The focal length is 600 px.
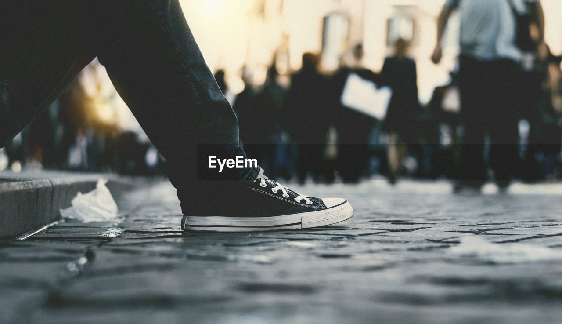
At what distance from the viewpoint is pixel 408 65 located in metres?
8.33

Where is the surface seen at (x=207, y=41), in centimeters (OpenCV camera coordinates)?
(-155, -252, 1249)

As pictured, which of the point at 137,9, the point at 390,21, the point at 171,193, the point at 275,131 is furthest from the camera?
the point at 390,21

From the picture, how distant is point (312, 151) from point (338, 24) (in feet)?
23.8

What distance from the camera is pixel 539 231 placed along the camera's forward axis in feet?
7.22

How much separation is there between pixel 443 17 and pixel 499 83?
3.52 ft

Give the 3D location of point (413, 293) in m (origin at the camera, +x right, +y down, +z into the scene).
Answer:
(0.25, 0.25, 1.13)

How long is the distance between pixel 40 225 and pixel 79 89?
5681 mm

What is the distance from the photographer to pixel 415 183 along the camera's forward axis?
9.23 metres

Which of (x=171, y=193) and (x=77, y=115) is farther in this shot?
(x=77, y=115)

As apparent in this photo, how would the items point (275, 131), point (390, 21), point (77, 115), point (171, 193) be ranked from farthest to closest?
point (390, 21) > point (275, 131) > point (77, 115) > point (171, 193)

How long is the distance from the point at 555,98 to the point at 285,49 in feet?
28.0

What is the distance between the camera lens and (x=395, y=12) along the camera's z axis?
14203mm

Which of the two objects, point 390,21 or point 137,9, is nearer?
point 137,9

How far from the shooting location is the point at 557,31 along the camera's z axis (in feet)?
33.3

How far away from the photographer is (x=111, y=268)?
1.33m

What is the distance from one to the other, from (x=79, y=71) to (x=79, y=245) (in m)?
0.70

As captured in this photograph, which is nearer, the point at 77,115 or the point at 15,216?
the point at 15,216

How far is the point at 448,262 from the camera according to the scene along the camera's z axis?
146cm

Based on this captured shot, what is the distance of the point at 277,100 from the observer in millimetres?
9406

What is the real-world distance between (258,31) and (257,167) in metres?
15.2

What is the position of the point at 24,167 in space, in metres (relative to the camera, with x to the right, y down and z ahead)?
(-3.06, 0.07, 7.12)

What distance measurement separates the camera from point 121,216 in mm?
2996
